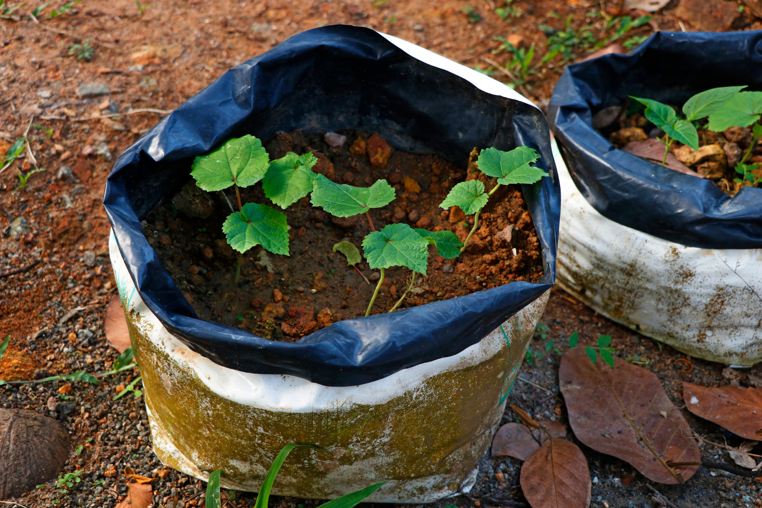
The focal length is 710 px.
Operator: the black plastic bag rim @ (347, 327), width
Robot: 310mm
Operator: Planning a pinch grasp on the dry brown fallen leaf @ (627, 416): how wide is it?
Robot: 91mm
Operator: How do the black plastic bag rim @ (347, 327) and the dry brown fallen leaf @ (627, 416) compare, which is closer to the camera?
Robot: The black plastic bag rim
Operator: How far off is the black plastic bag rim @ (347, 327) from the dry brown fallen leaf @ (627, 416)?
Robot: 329mm
